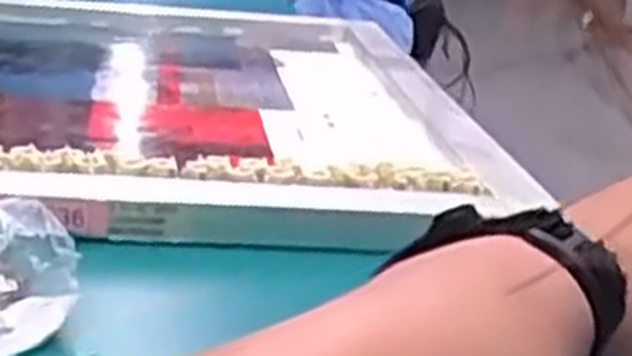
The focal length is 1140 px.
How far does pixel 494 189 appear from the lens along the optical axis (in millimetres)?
543

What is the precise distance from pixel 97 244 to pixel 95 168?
44 millimetres

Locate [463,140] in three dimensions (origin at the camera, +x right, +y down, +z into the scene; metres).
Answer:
(0.079, -0.020, 0.612)

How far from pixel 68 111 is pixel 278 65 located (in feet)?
0.77

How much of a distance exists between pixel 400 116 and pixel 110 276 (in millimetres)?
311

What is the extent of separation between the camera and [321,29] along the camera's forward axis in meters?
0.95

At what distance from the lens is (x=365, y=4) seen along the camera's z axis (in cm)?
182.0

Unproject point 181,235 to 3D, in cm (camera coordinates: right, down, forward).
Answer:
(-5.8, 2.5, 49.3)

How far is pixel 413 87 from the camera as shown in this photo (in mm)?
740

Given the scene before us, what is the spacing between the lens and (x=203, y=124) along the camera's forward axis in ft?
2.22

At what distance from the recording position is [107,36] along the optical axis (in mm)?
892

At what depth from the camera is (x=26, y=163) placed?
0.51 m

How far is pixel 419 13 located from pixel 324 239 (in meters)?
1.47

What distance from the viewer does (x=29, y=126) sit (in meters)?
0.63

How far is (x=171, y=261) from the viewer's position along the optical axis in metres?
0.49

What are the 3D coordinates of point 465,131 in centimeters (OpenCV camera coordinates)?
(8.2, -2.5, 62.8)
